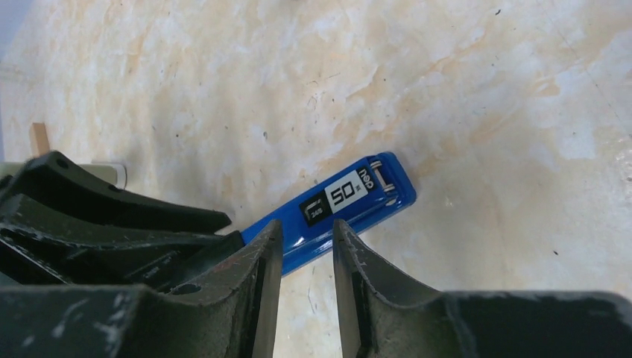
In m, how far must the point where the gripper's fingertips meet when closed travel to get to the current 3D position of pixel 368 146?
0.066

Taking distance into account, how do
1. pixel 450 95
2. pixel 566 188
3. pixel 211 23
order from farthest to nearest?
1. pixel 211 23
2. pixel 450 95
3. pixel 566 188

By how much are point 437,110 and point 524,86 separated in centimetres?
3.8

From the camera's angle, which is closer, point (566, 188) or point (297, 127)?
point (566, 188)

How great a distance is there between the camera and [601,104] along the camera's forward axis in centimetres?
12.8

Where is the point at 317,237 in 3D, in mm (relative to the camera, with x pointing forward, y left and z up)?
(158, -1, -28)

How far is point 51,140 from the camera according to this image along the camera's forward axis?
50.2 cm

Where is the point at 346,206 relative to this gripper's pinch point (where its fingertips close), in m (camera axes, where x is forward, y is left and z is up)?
(0.003, -0.018, 0.008)

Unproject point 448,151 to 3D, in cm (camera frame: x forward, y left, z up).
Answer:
(16.2, -6.7, 1.5)

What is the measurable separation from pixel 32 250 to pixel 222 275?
0.457 ft

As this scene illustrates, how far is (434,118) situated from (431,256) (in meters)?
0.072

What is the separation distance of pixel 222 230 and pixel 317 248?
0.123 metres

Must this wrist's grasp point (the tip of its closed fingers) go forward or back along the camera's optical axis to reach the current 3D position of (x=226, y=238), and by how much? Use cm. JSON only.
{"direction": "forward", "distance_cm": 3.4}

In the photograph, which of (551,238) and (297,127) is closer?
(551,238)

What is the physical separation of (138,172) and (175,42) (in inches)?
5.54

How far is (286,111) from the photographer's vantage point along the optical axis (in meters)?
0.224

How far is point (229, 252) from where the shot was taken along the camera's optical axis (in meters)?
0.178

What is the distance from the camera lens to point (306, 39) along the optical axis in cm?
21.3

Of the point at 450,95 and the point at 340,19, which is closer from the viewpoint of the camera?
the point at 450,95

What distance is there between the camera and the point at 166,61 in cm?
31.1

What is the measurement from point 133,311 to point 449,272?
15.9 cm

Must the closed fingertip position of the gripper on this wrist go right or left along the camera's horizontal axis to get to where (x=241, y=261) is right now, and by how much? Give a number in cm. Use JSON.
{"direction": "left", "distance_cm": 1.8}

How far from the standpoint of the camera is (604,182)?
0.419 feet

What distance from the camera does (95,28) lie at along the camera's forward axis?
40.8 cm

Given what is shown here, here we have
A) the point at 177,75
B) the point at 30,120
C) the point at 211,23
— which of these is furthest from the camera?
the point at 30,120

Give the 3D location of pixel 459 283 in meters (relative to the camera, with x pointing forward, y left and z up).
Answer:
(0.159, -0.071, -0.051)

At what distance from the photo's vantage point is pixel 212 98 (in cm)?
27.1
